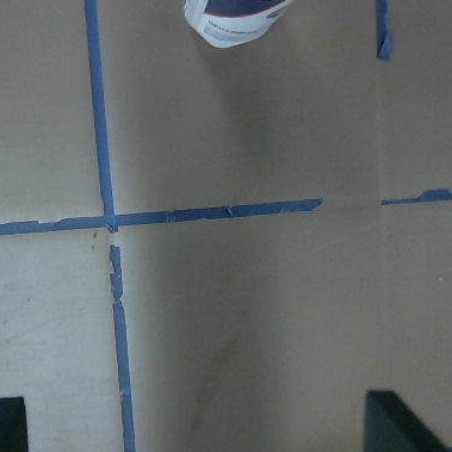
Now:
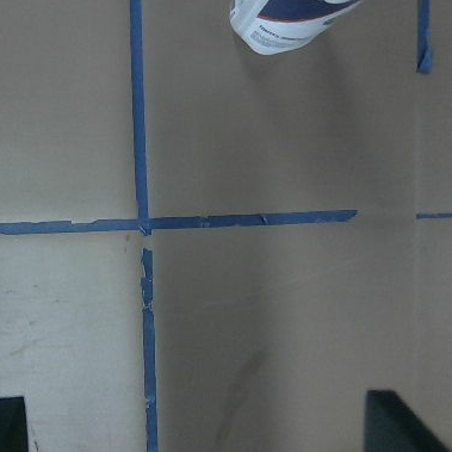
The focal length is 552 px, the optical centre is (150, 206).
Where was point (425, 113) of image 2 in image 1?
[386, 99]
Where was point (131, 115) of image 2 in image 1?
[92, 113]
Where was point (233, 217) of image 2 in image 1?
[198, 211]
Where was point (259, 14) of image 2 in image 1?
[205, 10]
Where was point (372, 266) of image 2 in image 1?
[339, 254]
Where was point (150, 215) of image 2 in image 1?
[116, 212]
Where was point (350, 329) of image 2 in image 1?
[318, 317]
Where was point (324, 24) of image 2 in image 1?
[269, 17]
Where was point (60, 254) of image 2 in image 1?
[28, 254]
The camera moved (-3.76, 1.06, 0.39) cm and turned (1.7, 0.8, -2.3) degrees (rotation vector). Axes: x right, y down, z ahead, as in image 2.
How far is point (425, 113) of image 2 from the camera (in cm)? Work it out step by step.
Same point in image 1: (386, 99)
Lens distortion: small
With the camera's turn undone = (386, 99) rotated by (-1.7, -0.8, 2.3) degrees = (380, 126)
Disparity in x = 380 - 425 = -45 px
Pixels from centre = 380 - 150 = 230 px
Depth = (focal length * move right - pixels from centre * move ahead) / disparity = (552 * (-3.76) - 230 * 0.39) / (-45) = (-2075.52 - 89.7) / (-45) = -2165.22 / (-45) = 48.1 cm
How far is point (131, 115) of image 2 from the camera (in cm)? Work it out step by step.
Same point in image 1: (92, 113)
Lens distortion: small
With the camera's turn undone = (92, 113) rotated by (-1.7, -0.8, 2.3) degrees = (88, 127)
Disparity in x = 88 - 131 = -43 px
Pixels from centre = 88 - 150 = -62 px
Depth = (focal length * move right - pixels from centre * move ahead) / disparity = (552 * (-3.76) - (-62) * 0.39) / (-43) = (-2075.52 - (-24.18)) / (-43) = -2051.34 / (-43) = 47.7 cm
